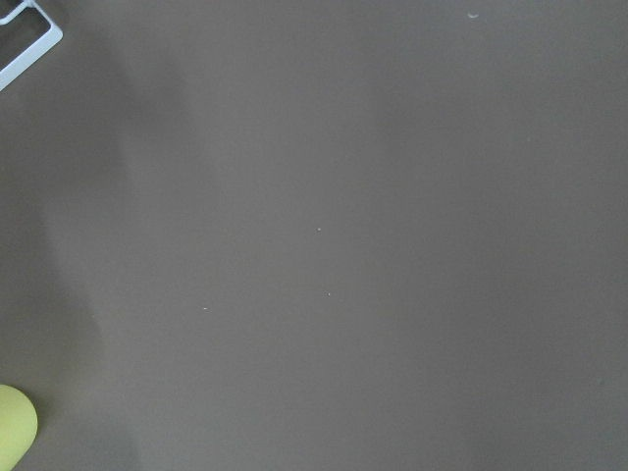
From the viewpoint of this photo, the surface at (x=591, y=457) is 13 inches away.
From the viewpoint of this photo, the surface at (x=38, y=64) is 12 inches away.
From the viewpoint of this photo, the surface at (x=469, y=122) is 13 inches away.
